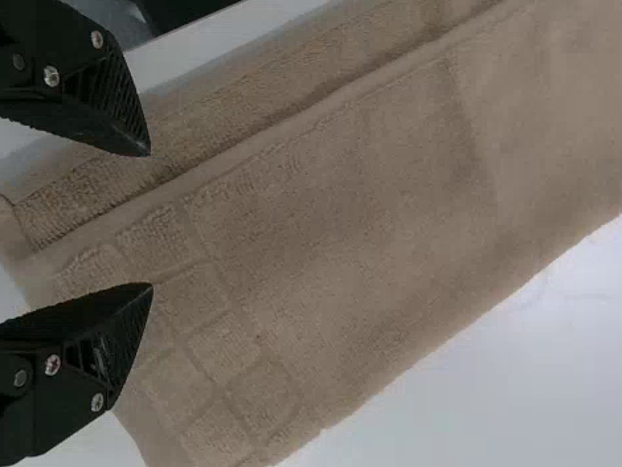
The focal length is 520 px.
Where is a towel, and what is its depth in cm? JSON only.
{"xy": [355, 184], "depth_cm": 24.8}
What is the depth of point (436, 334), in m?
0.274
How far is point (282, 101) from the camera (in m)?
0.232
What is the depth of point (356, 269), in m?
0.256
